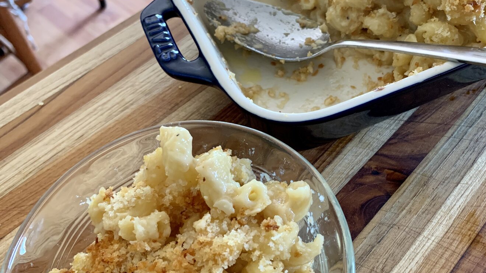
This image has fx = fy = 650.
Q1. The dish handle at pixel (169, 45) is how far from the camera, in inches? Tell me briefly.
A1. The dish handle at pixel (169, 45) lies at roughly 19.5in from the camera.

